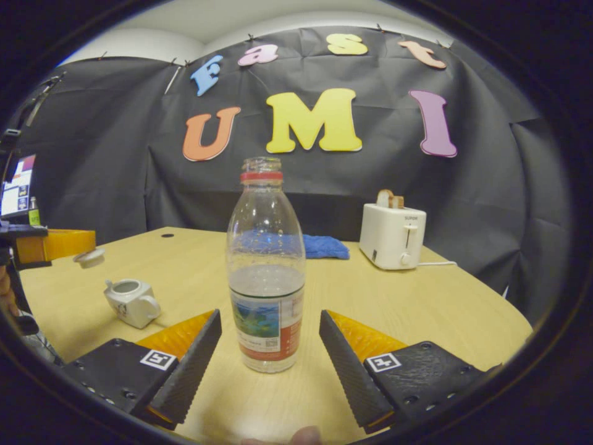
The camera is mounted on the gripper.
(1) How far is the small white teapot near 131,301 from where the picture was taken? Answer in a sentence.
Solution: The small white teapot near 131,301 has a depth from the camera of 15.9 centimeters.
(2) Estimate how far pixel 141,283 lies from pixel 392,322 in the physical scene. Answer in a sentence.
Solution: Going straight from pixel 392,322 to pixel 141,283 covers 36.6 centimeters.
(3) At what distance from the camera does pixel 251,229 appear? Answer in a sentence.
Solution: Pixel 251,229 appears at a camera distance of 12.1 centimeters.
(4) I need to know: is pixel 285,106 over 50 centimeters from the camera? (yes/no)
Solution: Yes
